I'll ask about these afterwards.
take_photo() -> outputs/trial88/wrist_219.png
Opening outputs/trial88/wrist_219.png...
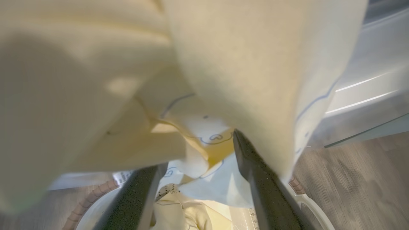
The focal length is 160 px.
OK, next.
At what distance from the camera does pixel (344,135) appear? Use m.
About 0.265 m.
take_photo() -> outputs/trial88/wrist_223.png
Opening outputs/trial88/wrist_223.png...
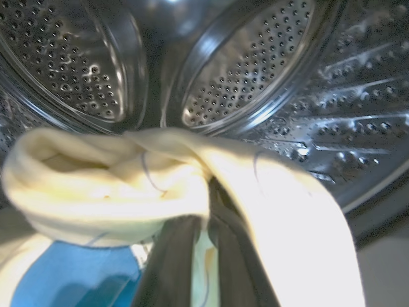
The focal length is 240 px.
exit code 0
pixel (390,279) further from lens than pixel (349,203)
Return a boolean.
False
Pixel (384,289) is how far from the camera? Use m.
About 0.145 m.
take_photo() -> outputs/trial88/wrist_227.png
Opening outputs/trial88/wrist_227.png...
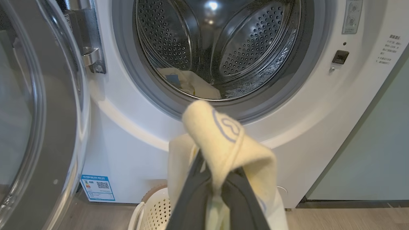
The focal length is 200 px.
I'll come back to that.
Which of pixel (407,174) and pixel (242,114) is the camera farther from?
Pixel (407,174).
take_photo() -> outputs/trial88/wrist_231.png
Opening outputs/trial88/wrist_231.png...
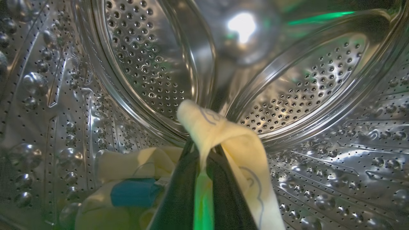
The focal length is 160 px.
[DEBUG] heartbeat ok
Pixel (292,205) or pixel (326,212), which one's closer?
Pixel (326,212).
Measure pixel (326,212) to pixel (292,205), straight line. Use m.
About 0.036 m.
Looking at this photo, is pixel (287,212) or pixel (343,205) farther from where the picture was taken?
Pixel (287,212).
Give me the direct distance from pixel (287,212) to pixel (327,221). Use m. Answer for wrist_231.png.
About 0.041 m.
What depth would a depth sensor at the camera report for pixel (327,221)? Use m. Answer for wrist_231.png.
About 0.159 m.
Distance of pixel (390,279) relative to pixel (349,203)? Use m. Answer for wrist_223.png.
About 0.056 m.
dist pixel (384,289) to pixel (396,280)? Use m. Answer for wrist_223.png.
About 0.009 m.
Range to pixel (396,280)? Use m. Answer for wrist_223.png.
About 0.142 m.
